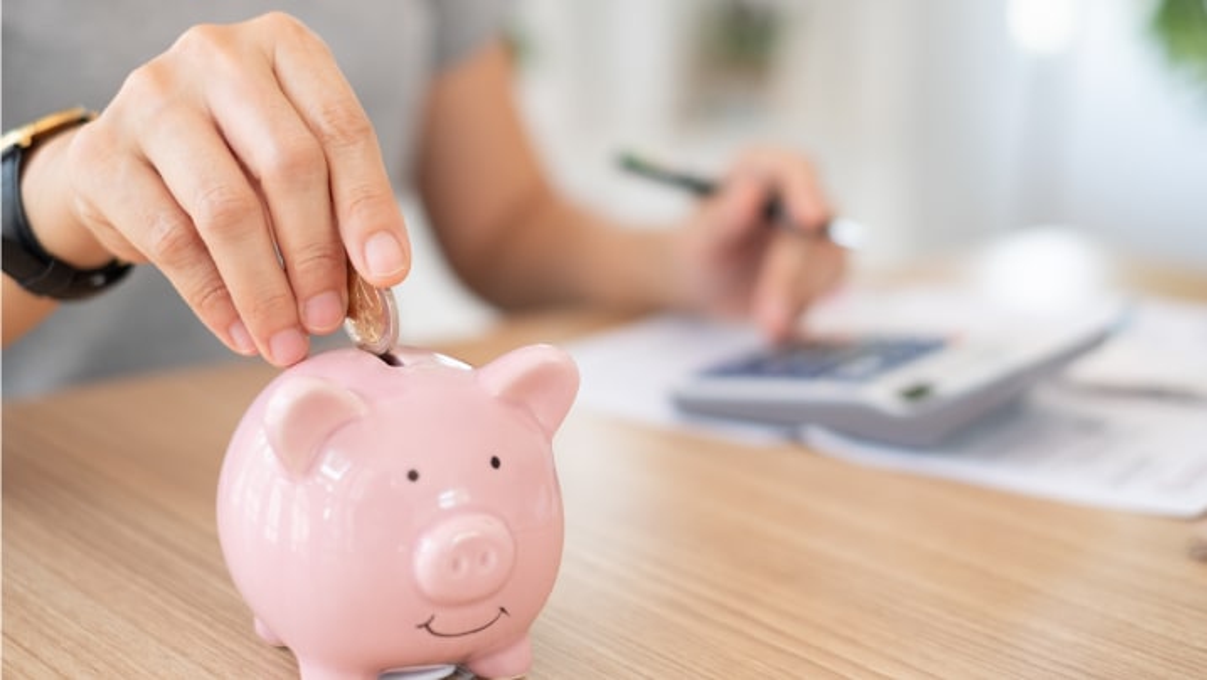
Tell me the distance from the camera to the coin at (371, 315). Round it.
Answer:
21 inches.
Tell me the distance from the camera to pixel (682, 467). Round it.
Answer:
26 inches.
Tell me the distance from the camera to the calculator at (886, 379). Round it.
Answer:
27 inches.
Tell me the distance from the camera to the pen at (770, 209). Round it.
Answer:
33 inches.
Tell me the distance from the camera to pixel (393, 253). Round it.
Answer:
21 inches.
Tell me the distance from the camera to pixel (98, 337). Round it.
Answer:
33 inches.
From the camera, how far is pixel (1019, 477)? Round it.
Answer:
26 inches.
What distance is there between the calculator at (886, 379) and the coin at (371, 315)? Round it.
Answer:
9 inches.
